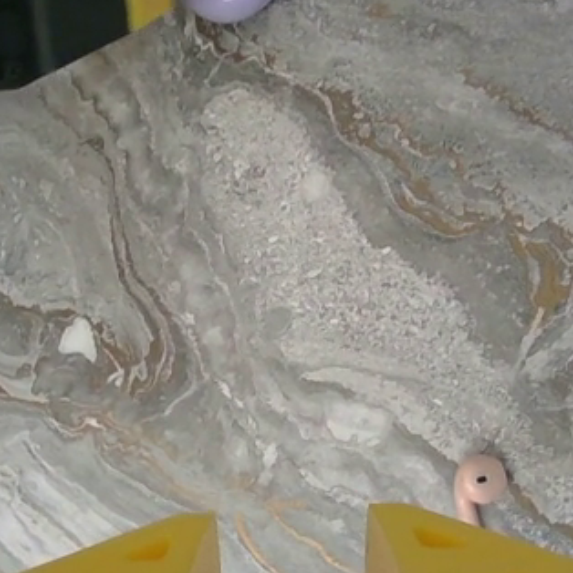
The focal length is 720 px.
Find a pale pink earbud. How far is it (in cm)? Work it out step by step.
Pixel: (482, 479)
Edge pixels: (455, 489), (506, 489)
Size in the image = 506 - 455 = 51 px
Real size ~ 1.6 cm
Depth = focal length * real size / size in the image = 720 * 1.6 / 51 = 22.6 cm
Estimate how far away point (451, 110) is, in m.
0.27
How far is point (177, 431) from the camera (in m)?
0.29
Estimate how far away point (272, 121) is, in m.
0.29
